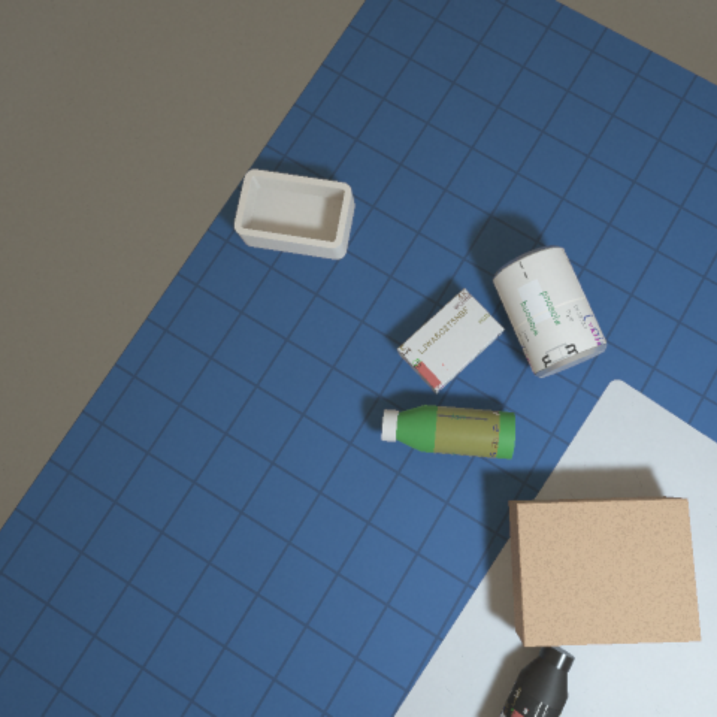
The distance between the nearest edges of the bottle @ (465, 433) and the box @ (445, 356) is 1.4 cm.
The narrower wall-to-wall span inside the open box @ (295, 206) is 5.6 cm.
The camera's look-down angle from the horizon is 79 degrees.
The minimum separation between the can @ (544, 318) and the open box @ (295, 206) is 15.4 cm.
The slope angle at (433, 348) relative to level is 0 degrees.
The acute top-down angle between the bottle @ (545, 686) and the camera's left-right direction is 62 degrees.
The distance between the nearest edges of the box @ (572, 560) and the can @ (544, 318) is 11.6 cm.
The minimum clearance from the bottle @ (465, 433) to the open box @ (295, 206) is 16.7 cm.
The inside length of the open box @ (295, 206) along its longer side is 9.6 cm.
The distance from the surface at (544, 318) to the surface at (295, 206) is 28.7 cm.
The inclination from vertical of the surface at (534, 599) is 90 degrees.
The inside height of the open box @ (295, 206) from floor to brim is 2.8 cm.
